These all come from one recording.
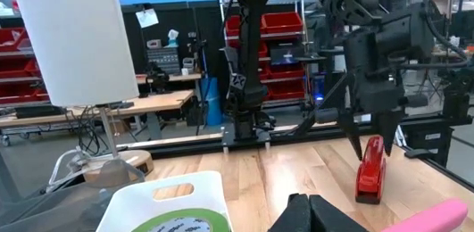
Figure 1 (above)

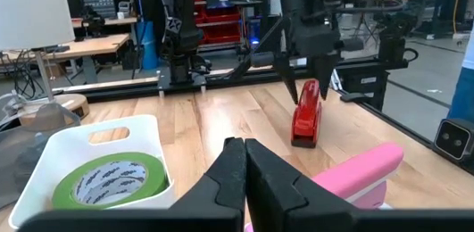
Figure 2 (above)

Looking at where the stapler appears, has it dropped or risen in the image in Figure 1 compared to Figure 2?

dropped

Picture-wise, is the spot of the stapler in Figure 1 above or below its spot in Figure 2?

below

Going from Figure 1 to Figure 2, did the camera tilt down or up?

down

